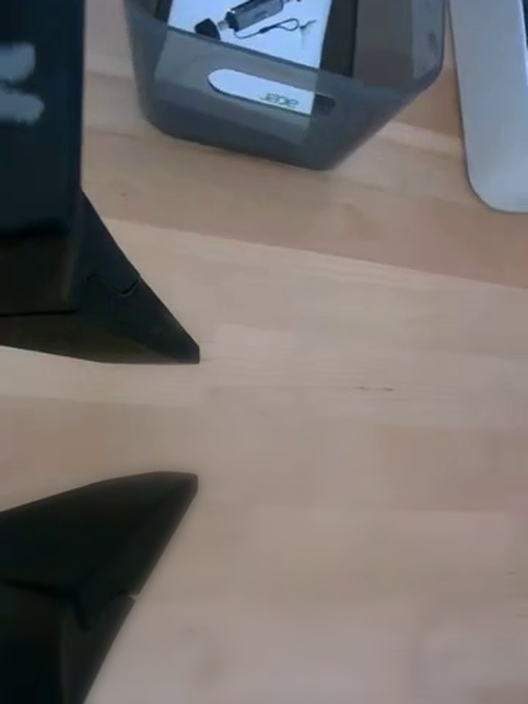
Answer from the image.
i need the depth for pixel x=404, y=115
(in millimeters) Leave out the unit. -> 294
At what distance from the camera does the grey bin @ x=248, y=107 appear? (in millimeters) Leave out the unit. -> 218
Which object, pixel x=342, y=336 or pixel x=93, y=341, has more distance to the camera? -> pixel x=342, y=336
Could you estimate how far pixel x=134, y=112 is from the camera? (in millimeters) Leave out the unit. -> 249
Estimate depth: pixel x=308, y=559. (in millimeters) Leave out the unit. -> 242
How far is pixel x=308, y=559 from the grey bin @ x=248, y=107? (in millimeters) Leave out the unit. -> 222
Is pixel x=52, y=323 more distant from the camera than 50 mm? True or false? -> true
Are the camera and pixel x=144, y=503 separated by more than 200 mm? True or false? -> false
